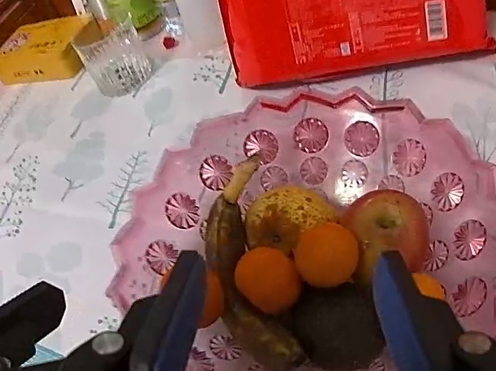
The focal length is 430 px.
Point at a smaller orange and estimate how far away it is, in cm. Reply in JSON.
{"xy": [328, 249], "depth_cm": 24.5}
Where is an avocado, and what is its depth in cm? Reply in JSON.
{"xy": [336, 325], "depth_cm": 23.4}
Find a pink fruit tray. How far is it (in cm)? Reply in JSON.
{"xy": [343, 145], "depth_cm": 35.5}
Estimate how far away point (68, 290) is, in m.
0.340
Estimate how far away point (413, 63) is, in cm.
46.5
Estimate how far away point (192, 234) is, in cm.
32.3
